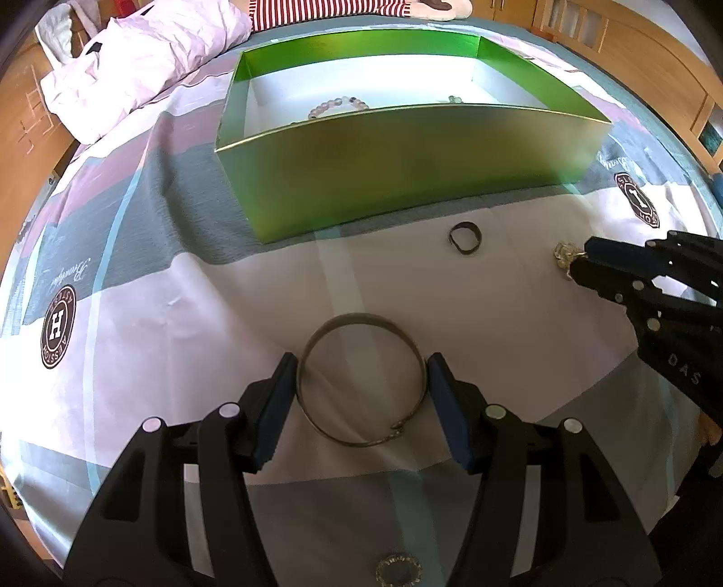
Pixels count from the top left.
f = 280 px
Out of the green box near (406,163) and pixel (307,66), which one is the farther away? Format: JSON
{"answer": "pixel (307,66)"}

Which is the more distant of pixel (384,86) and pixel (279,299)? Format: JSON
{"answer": "pixel (384,86)"}

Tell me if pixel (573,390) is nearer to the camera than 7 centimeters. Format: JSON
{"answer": false}

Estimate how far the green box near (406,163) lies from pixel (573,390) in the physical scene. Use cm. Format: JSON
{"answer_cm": 15.4}

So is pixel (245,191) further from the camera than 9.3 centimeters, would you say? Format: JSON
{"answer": true}

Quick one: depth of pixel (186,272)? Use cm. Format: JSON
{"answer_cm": 14.2}

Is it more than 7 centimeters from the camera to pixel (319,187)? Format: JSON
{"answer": true}

